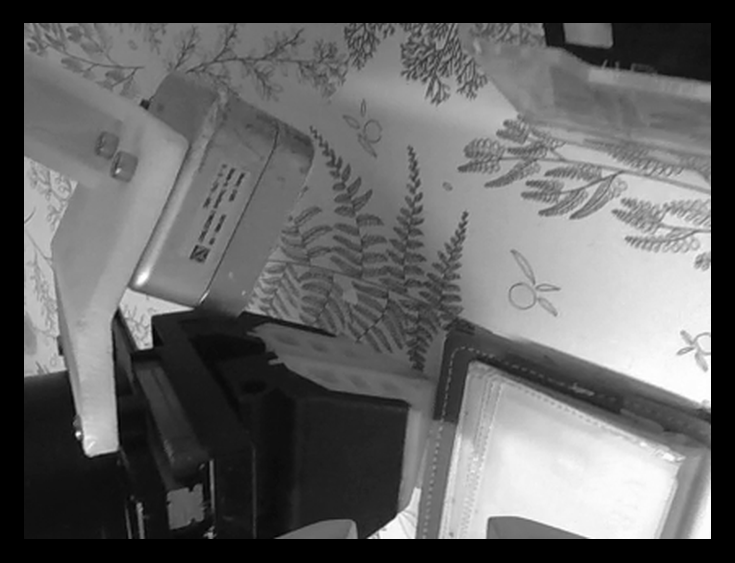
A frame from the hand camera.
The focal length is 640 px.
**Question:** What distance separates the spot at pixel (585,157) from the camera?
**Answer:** 16.7cm

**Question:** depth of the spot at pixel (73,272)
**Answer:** 12.6cm

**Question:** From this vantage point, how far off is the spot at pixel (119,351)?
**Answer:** 16.8cm

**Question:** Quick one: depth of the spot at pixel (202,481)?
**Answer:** 12.4cm

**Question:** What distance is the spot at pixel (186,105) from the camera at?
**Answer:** 12.1cm

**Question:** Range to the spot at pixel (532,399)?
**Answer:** 17.3cm

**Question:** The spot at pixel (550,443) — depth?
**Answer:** 17.2cm

